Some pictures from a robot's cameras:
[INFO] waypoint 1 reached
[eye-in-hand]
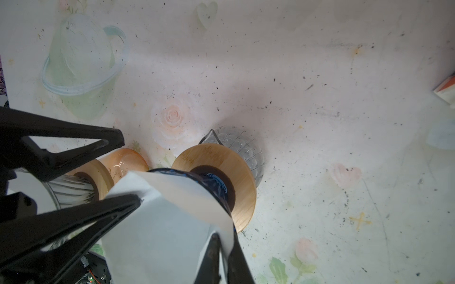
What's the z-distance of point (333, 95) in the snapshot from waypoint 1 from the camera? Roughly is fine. 210 millimetres
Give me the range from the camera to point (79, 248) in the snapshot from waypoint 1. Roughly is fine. 105 millimetres
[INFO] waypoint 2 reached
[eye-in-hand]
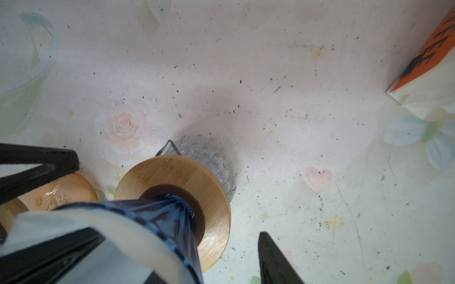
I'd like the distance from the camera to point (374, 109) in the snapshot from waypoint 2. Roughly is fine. 195 millimetres
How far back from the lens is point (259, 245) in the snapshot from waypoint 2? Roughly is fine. 91 millimetres
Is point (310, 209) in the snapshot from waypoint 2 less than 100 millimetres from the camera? no
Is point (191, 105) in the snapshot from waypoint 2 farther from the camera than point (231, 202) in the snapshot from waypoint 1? yes
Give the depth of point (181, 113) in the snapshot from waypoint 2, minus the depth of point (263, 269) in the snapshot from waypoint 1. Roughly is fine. -66 millimetres
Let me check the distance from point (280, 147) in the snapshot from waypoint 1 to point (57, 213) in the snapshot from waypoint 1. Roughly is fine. 239 millimetres
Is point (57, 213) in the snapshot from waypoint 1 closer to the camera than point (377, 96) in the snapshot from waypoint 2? yes
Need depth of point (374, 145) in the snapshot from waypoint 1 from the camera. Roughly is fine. 207 millimetres
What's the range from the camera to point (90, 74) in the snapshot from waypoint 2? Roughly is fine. 232 millimetres
